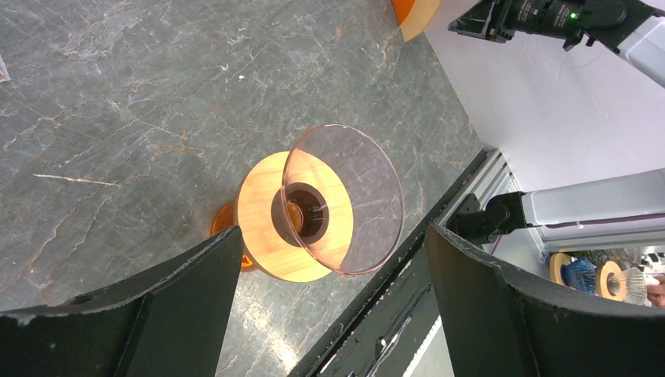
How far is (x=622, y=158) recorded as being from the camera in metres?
0.706

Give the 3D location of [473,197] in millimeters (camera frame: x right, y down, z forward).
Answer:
(292, 18, 729)

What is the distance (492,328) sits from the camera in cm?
8.6

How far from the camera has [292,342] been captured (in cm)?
42.6

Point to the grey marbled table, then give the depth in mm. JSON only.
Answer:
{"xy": [118, 94], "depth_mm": 367}

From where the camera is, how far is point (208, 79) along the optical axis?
0.434 m

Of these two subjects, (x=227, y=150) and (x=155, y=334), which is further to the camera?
(x=227, y=150)

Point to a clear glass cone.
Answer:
(345, 196)

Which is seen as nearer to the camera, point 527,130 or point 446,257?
point 446,257

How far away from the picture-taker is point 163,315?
0.264 feet

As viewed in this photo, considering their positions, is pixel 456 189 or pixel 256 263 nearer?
pixel 256 263

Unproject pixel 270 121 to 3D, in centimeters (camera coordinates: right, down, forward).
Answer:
(-9.5, -9.5, 47.7)

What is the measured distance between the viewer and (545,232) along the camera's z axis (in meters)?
0.887

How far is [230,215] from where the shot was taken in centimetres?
40.8

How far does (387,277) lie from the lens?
0.548m

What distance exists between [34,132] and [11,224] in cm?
8.8

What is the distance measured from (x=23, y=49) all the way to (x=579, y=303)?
466 mm

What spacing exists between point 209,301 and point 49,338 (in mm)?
62

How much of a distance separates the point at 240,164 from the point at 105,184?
14.8 cm
